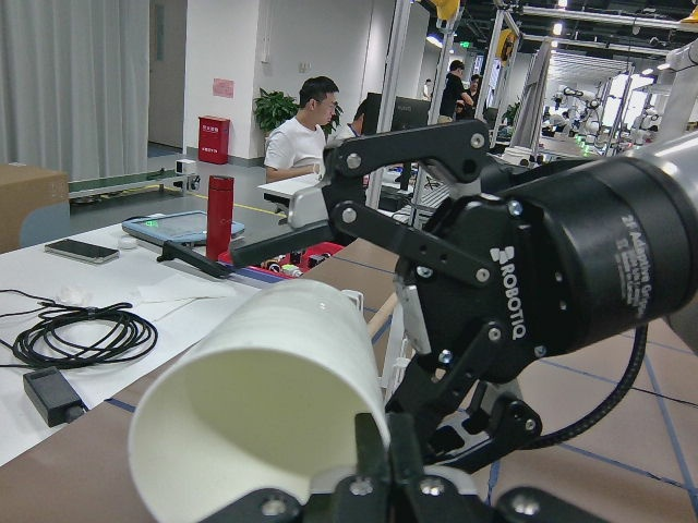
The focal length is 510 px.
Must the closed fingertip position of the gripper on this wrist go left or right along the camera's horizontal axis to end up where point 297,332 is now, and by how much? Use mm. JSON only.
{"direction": "left", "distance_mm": 28}

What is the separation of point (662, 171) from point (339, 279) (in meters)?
0.958

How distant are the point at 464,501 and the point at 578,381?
2.778ft

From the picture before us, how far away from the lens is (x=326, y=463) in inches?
7.14

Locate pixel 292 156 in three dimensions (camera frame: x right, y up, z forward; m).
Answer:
(-0.318, 0.582, 2.738)

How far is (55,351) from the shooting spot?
843 millimetres

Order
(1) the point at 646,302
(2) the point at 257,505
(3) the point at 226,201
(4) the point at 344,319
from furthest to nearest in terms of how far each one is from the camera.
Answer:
(3) the point at 226,201, (1) the point at 646,302, (4) the point at 344,319, (2) the point at 257,505

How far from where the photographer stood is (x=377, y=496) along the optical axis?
4.35 inches

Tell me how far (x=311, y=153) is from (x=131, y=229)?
59.54 inches

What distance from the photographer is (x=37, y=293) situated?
1034mm

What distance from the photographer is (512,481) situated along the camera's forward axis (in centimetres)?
61.1

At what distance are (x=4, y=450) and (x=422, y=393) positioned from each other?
2.169 feet

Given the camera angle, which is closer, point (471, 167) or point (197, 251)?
point (471, 167)

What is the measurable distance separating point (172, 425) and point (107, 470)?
0.464 meters

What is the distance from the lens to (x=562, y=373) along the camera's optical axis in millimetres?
881

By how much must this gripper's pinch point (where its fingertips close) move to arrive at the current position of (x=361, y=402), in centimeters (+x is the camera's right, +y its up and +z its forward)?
(-0.9, 0.6, 2.6)

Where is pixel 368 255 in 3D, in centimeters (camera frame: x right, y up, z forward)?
(4.3, 2.1, 132.8)

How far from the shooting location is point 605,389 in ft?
2.786

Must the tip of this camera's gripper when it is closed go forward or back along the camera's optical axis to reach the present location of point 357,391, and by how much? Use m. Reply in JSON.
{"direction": "back", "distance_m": 0.029}

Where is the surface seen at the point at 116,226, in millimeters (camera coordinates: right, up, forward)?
(-680, 109, 1461)

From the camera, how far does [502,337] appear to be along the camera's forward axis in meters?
0.204

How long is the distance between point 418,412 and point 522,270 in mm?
71

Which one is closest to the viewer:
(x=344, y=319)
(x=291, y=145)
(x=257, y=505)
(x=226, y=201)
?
(x=257, y=505)

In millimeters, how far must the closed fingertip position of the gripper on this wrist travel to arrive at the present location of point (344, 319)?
43

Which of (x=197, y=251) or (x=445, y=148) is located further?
(x=197, y=251)

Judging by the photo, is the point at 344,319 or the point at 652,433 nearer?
the point at 344,319

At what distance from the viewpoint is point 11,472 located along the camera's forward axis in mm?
513
